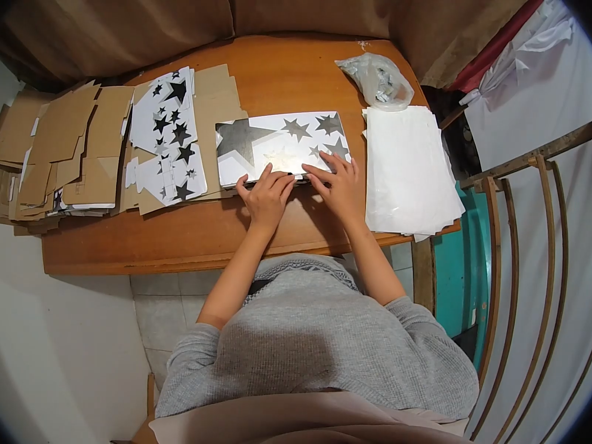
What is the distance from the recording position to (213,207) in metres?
0.534

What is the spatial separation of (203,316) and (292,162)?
0.344 metres

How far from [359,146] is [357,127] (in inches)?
2.27

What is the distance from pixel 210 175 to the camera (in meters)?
0.518

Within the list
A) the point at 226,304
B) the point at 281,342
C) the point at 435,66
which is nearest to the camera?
the point at 281,342

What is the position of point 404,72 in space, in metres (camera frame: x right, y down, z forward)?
(0.401, -0.539, 0.628)

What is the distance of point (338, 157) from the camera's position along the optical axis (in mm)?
459

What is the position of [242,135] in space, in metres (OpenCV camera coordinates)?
(-0.111, -0.181, 0.447)

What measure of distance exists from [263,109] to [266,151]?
20.4 centimetres

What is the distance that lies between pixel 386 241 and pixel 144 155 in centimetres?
69.8

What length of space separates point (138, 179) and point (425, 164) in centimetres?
80.4

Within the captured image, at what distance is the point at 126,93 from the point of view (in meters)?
0.491

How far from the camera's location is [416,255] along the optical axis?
1090 mm

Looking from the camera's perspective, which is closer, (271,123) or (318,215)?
(271,123)

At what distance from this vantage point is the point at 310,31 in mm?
620

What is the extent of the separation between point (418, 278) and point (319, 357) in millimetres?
1122

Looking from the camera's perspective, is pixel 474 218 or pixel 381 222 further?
pixel 474 218

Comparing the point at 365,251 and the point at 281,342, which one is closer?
the point at 281,342

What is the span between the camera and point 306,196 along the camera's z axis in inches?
22.08

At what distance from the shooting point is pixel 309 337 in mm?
219

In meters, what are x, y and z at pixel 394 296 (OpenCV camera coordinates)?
(0.180, 0.135, 0.374)

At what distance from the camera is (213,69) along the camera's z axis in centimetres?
57.4

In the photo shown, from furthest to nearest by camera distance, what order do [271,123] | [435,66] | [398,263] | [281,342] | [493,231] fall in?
[398,263] > [435,66] > [493,231] > [271,123] > [281,342]
